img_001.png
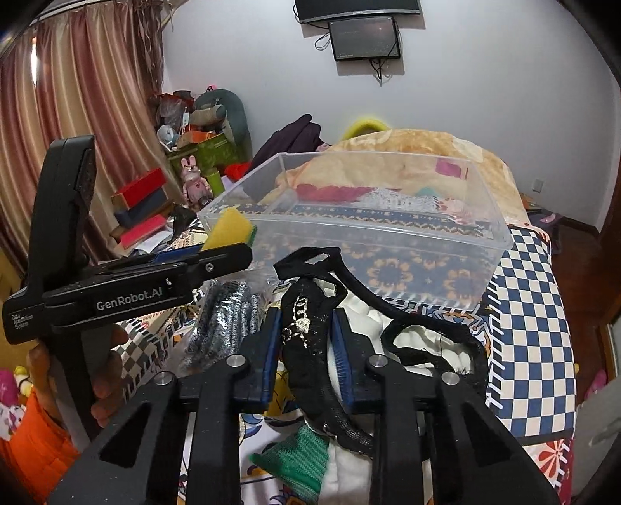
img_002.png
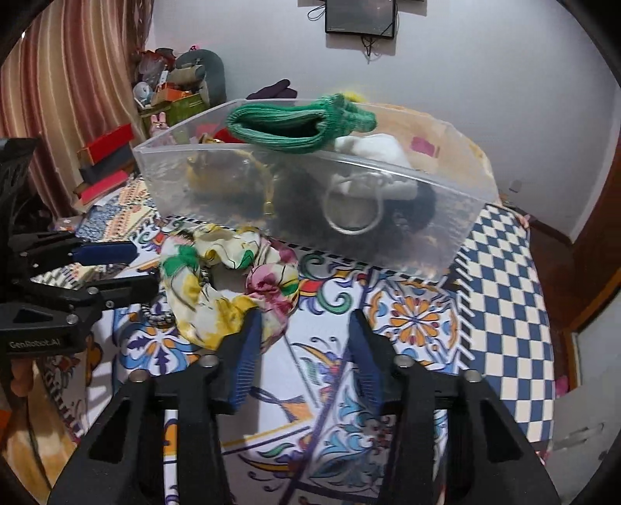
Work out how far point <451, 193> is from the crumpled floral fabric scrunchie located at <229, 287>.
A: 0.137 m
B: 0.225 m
A
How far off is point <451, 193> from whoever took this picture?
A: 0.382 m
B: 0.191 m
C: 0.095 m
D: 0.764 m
C
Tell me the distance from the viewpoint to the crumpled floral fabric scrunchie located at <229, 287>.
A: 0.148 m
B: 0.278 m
A
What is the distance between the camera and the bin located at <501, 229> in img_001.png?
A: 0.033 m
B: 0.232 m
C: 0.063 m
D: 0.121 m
D
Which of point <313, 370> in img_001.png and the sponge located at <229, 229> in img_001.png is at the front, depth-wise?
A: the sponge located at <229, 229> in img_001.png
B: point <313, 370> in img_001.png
B
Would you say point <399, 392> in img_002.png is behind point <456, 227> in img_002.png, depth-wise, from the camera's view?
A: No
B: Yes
A
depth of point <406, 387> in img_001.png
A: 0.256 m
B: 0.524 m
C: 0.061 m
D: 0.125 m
C
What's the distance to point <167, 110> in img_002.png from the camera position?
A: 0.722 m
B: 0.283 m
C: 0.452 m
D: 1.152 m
D
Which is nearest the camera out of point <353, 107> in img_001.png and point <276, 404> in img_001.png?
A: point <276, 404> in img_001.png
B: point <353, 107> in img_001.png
A
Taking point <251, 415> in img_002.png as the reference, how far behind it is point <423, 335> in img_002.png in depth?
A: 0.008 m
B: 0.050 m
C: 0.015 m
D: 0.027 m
D
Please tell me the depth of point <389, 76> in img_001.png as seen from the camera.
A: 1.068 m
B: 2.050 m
A
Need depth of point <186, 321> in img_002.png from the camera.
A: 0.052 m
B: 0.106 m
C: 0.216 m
B
